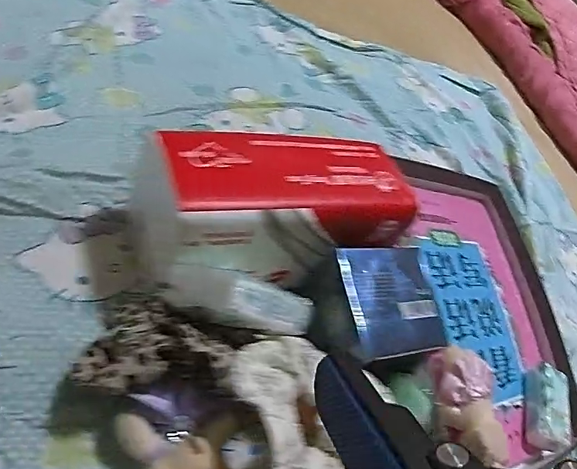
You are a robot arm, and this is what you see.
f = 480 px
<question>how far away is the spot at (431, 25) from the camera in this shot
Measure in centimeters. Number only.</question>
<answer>85.7</answer>
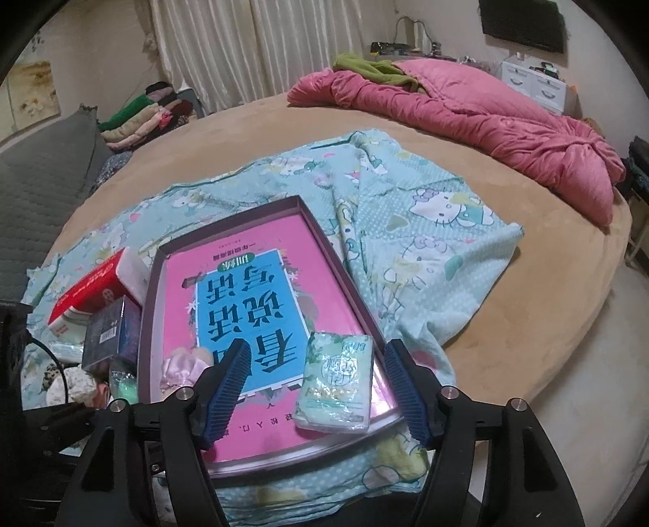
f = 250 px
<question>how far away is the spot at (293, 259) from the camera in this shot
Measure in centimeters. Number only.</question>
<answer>29.0</answer>
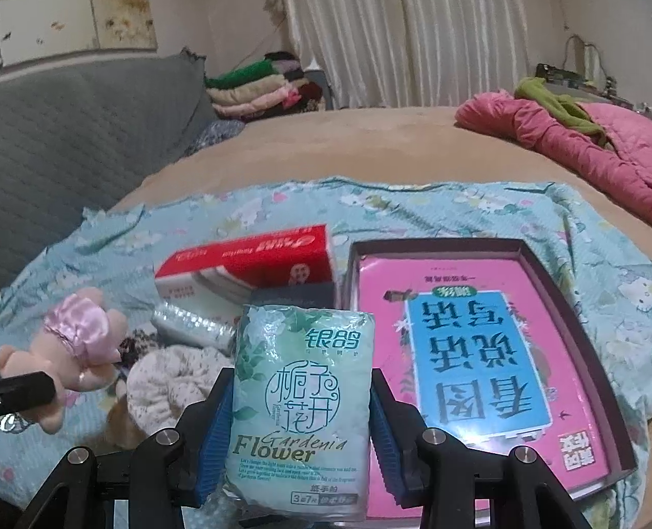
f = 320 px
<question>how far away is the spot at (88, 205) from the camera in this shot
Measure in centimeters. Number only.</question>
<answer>73.5</answer>
